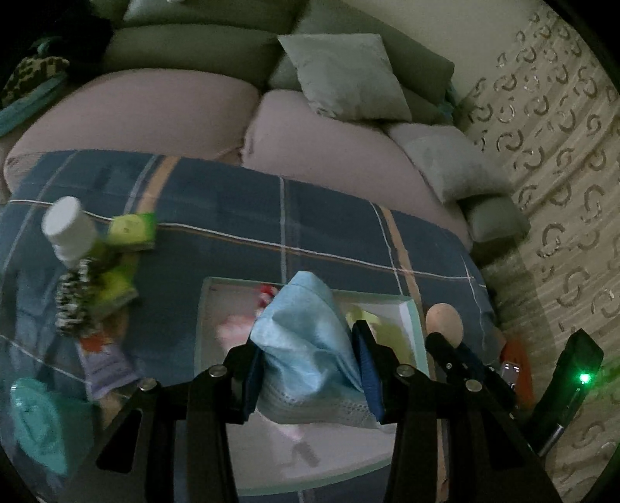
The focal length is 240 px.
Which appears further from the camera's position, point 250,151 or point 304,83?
point 304,83

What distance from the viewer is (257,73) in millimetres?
643

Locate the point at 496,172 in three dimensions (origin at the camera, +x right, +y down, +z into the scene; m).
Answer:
(0.656, -0.330, 0.593)

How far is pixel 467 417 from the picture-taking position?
0.049 m

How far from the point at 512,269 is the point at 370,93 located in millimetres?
958

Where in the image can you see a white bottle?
(69, 230)

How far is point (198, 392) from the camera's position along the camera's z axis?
62mm

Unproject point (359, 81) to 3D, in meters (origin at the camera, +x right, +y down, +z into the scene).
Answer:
(0.160, -0.583, 0.570)

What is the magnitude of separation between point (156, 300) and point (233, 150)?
0.356m

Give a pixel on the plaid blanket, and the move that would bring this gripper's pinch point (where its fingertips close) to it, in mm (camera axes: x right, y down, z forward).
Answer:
(240, 216), offset (-96, -105, 191)

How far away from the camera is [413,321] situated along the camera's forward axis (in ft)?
1.087

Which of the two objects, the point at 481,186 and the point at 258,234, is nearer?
the point at 258,234

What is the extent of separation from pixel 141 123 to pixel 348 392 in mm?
576

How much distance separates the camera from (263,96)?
2.218 ft

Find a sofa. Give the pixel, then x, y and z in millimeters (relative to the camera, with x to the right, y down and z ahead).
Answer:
(154, 112), at (-350, -349, 370)

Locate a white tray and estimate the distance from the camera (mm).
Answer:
(407, 309), 344 mm

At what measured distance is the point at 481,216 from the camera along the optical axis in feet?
2.115

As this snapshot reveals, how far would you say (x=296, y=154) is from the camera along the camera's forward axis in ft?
1.554

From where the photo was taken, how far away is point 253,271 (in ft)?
0.952

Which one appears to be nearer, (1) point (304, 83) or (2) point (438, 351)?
(2) point (438, 351)

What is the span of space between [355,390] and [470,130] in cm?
158.9

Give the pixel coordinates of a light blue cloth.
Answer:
(305, 341)
